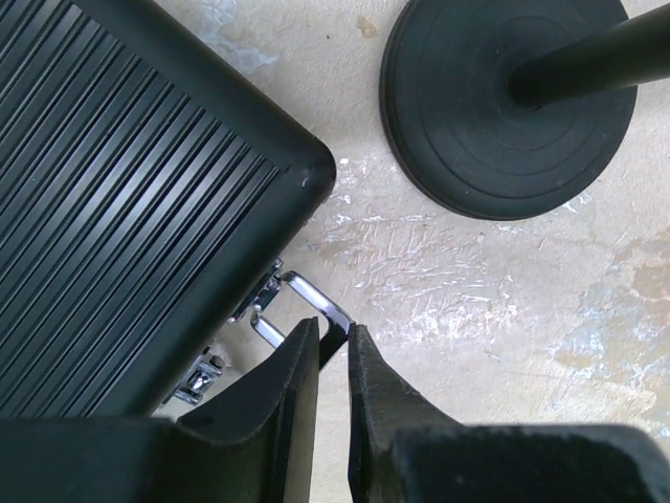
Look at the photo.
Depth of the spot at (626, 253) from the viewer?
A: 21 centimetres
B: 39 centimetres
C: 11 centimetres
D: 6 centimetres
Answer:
A
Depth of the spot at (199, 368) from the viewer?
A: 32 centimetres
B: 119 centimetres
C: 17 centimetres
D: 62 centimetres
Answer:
C
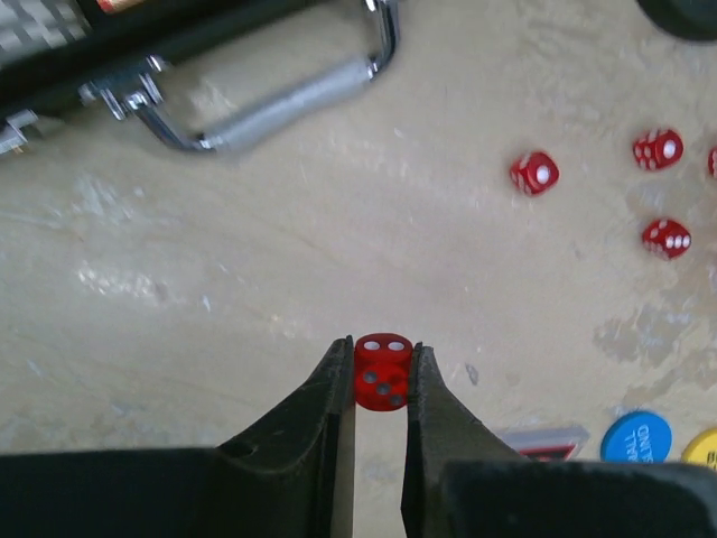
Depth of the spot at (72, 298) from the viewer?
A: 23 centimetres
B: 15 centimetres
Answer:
A
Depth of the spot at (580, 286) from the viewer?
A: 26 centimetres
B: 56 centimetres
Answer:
A
